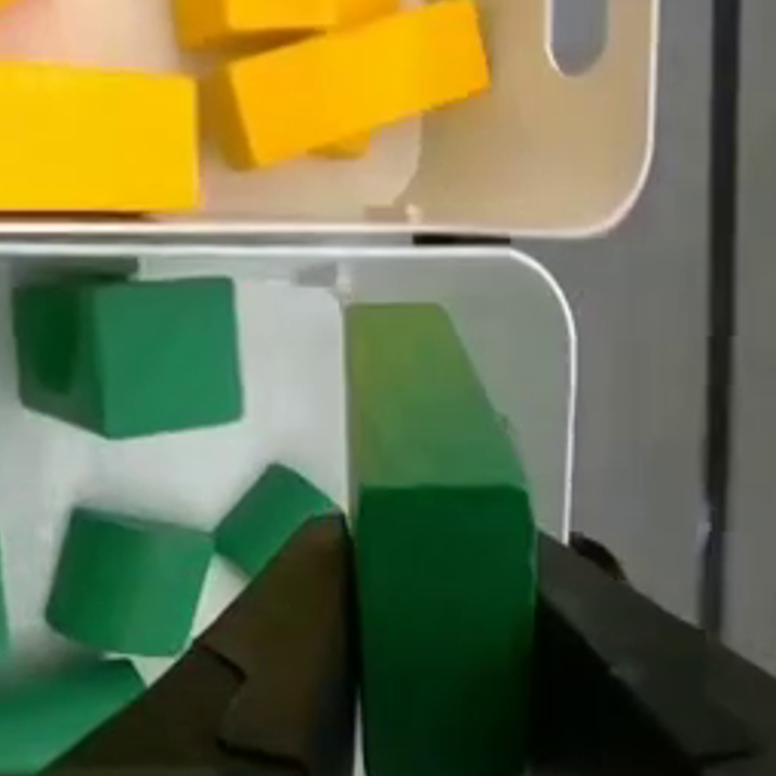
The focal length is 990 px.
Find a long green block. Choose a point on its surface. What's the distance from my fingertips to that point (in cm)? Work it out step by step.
Where the fingertips would meet: at (402, 567), depth ≈ 10.9 cm
Long green block: at (438, 582), depth ≈ 8.1 cm
Forward = object depth - fingertip depth = 8.1 - 10.9 = -2.8 cm
Right of the fingertips ≈ 0.0 cm
Down from the fingertips ≈ -0.4 cm
Straight-line distance = √(forward² + right² + down²) = √((-2.8)² + 0.0² + (-0.4)²) = 2.8 cm
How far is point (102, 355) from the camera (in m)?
0.19
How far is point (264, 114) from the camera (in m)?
0.23
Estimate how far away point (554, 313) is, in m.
0.22
